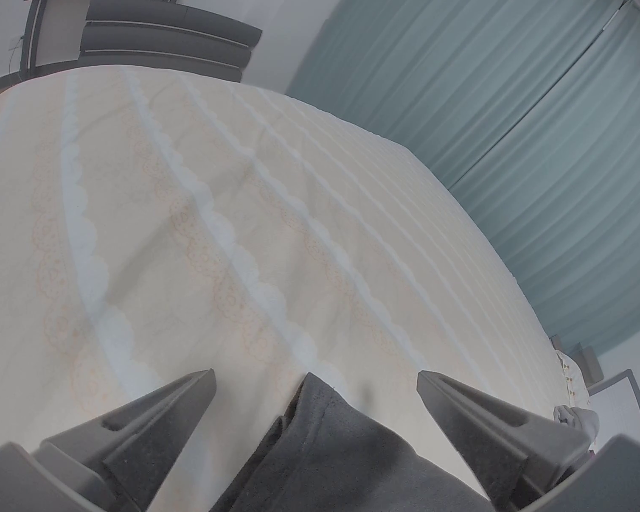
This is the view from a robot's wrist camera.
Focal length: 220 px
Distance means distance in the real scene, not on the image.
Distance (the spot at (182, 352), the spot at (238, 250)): 6.9 cm
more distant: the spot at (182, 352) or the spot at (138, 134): the spot at (138, 134)
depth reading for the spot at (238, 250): 13.3 cm
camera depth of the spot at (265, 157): 22.2 cm
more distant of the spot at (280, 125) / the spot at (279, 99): the spot at (279, 99)
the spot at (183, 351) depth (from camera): 8.4 cm
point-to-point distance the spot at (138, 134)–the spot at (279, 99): 34.1 cm
